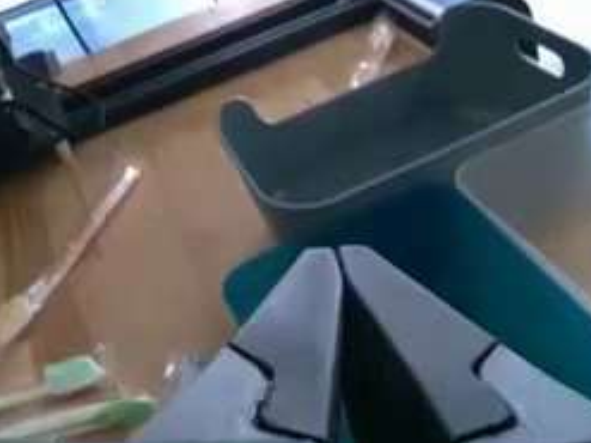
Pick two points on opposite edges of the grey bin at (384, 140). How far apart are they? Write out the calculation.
Real size: about 21.3 cm
Opposite edges: (246, 180), (569, 43)
Size in pixels = sqrt((569 - 246)^2 + (180 - 43)^2) = 351 px
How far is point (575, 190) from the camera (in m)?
0.43
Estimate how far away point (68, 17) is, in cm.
337.3
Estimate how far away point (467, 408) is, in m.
0.06
